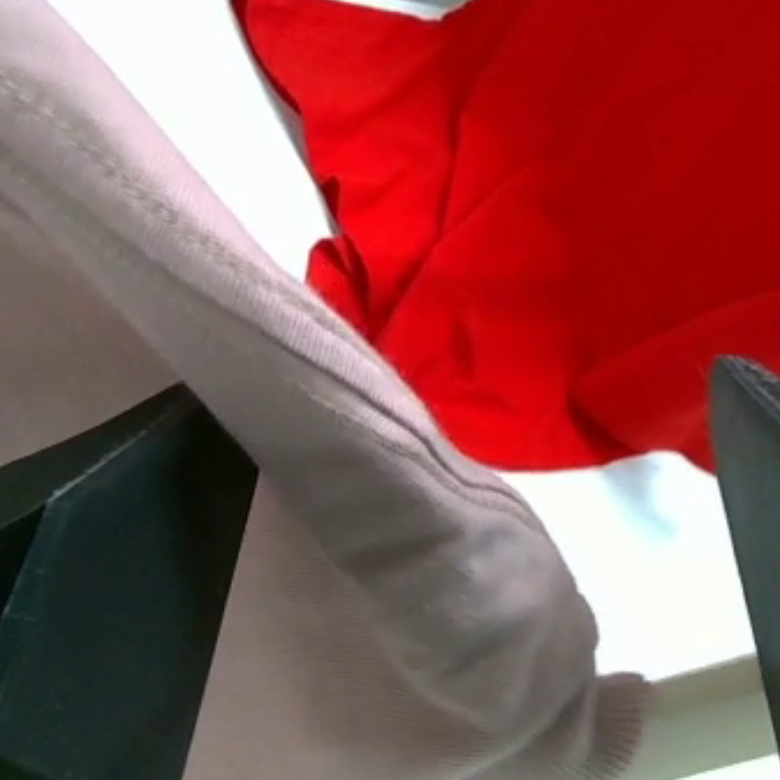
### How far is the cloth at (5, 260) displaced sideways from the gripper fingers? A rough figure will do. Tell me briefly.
7 cm left to line up with the cloth at (5, 260).

